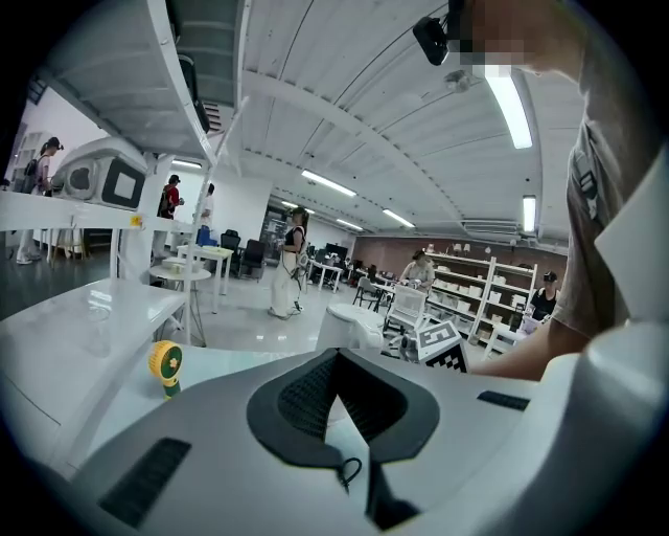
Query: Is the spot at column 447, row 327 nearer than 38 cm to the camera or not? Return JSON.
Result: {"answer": true}
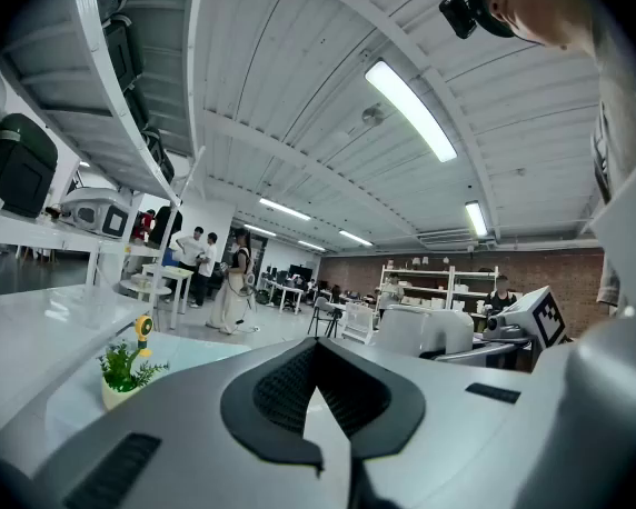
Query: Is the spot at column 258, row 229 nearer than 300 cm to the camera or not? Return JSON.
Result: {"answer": false}
